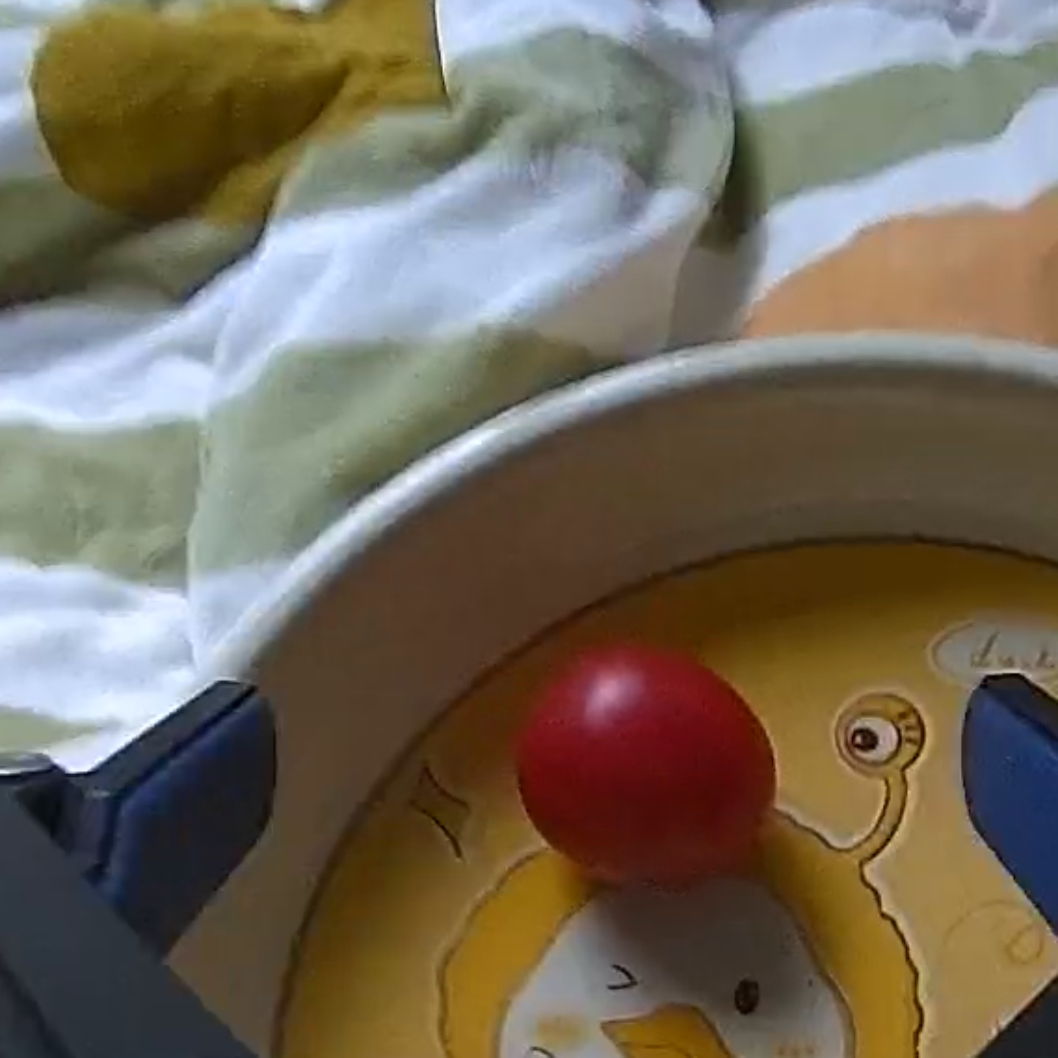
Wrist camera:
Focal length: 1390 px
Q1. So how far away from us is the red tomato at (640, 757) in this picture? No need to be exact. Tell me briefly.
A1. Looks like 164 mm.

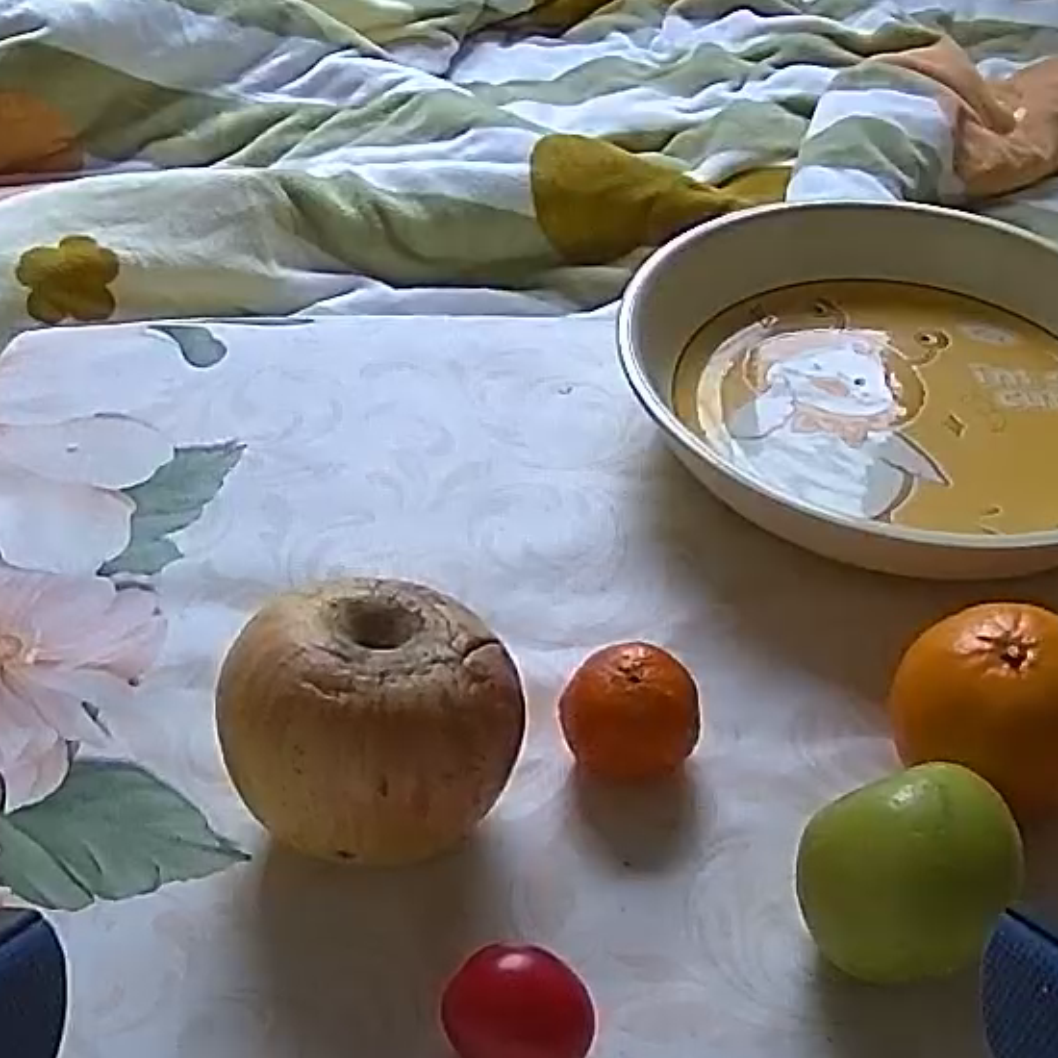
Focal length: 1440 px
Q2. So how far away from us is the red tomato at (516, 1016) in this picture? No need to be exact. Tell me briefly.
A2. Looks like 292 mm.

